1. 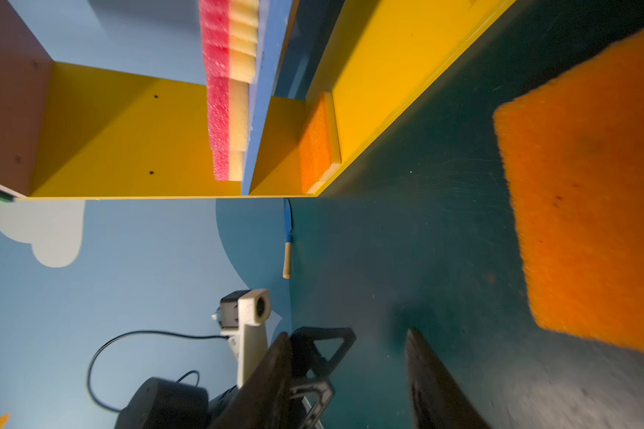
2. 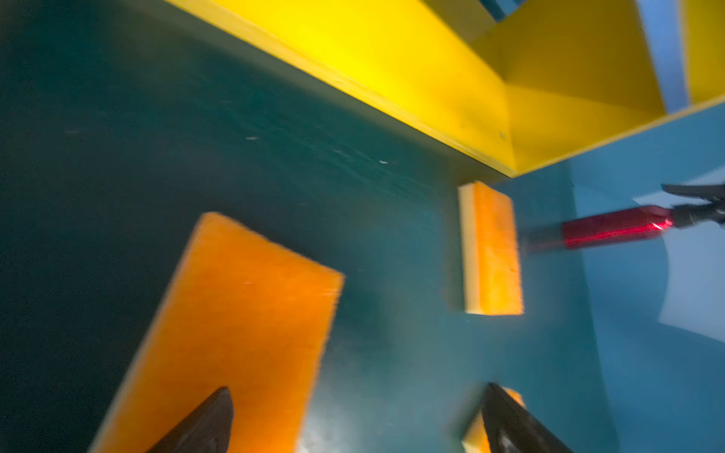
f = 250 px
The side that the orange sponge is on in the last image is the left.
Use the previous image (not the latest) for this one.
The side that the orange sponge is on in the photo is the right.
